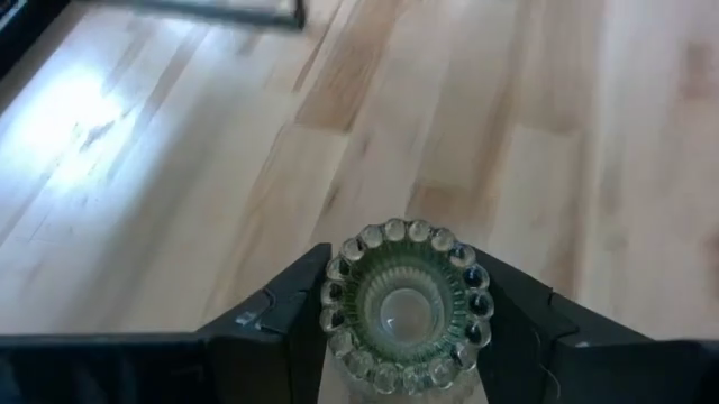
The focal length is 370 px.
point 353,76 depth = 23.7 centimeters
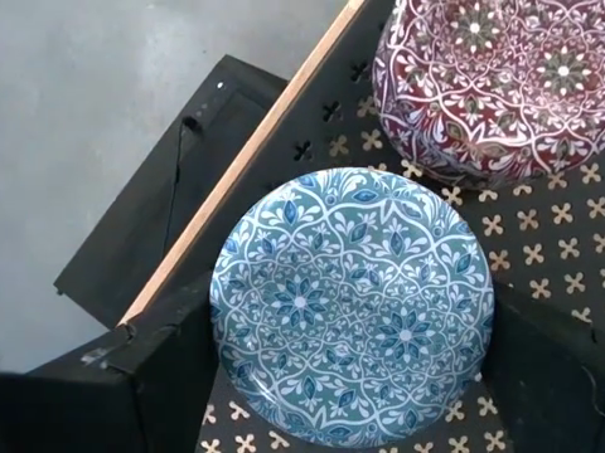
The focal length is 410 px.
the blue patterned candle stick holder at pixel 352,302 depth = 8.3 centimeters
